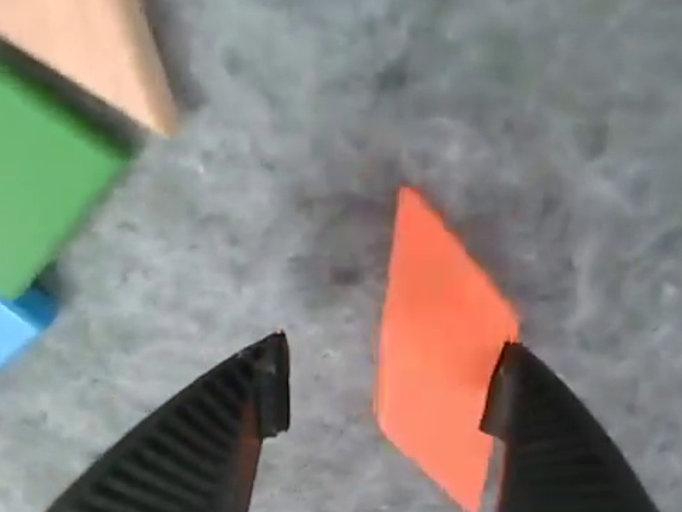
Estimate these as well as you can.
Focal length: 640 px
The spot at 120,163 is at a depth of 114 millimeters.
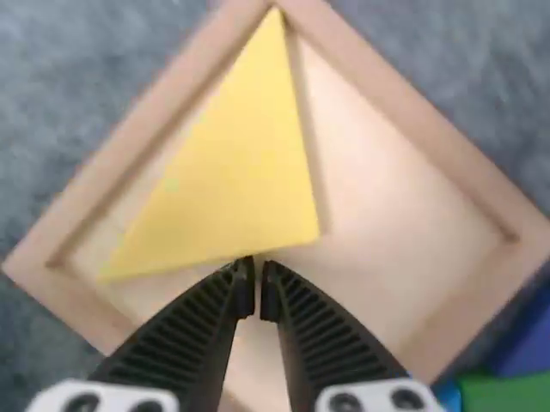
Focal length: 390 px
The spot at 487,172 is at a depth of 131 millimeters.
